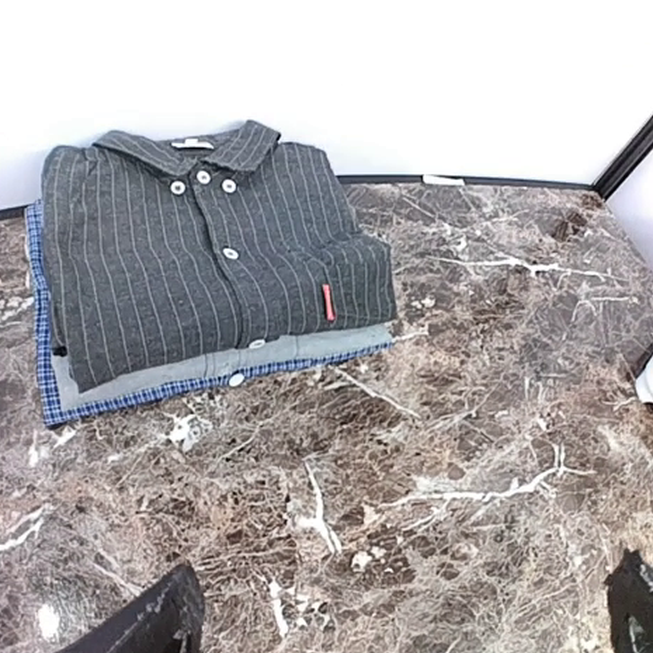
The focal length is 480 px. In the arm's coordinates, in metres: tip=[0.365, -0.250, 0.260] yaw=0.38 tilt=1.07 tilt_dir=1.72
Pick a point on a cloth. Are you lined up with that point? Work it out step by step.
Cloth: pixel (186, 252)
Where the gripper would land, going straight down: (265, 614)
Error right in the picture ≈ -0.094 m
Error up in the picture ≈ 0.213 m
Picture right, in the arm's axes = (cos(yaw), sin(yaw)) = (cos(0.38), sin(0.38)) = (0.929, 0.371)
Picture up, in the arm's axes = (-sin(yaw), cos(yaw)) = (-0.371, 0.929)
Move = error right * picture right + error up * picture up = -0.094 * (0.929, 0.371) + 0.213 * (-0.371, 0.929) = (-0.166, 0.163) m
Goal = tip + move = (0.365, -0.250) + (-0.166, 0.163) = (0.199, -0.087) m
Length of the move = sqrt((-0.166)^2 + 0.163^2) = 0.233 m
Lined up (within 0.02 m)? 0.233 >= 0.02, so no
